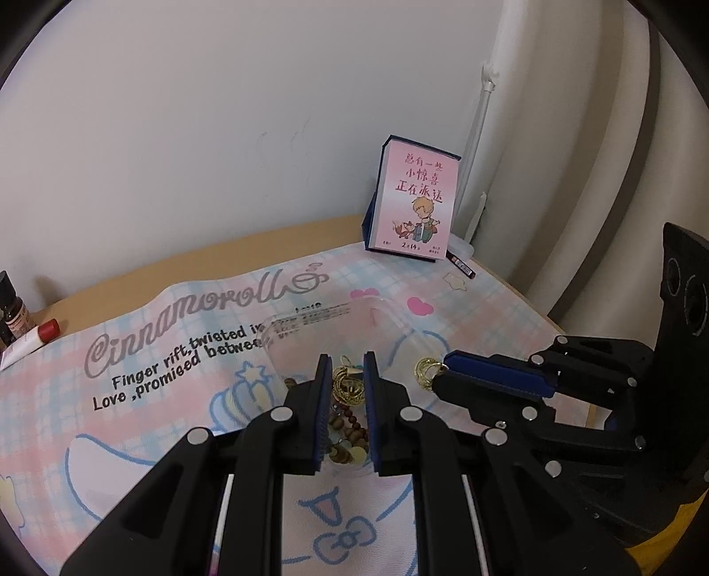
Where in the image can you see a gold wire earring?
[347,384]

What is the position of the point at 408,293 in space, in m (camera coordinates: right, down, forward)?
(0.066, -0.004, 0.307)

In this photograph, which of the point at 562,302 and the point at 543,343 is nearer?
the point at 543,343

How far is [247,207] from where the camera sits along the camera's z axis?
13.20 inches

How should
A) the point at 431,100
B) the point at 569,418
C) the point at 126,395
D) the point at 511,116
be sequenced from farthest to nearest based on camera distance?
1. the point at 511,116
2. the point at 431,100
3. the point at 569,418
4. the point at 126,395

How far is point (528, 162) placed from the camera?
422 millimetres

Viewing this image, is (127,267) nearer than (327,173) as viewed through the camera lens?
Yes

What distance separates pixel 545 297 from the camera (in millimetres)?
447

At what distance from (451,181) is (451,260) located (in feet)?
0.41

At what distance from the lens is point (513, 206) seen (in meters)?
0.48

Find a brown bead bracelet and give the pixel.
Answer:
(350, 428)

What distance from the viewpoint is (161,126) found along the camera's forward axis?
193 mm

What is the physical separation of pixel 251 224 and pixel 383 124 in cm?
26.5

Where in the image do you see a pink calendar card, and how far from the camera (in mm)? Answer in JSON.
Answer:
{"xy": [412, 204], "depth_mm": 331}

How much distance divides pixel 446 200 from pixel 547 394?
0.976 feet

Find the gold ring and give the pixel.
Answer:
(426, 370)

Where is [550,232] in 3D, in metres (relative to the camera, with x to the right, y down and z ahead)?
(0.419, -0.136, 0.448)

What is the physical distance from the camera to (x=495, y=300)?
1.158ft

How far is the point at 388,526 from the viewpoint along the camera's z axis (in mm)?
130

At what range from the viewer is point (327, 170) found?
380mm

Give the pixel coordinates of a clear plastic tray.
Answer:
[284, 337]

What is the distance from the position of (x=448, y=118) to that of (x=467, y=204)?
219 millimetres
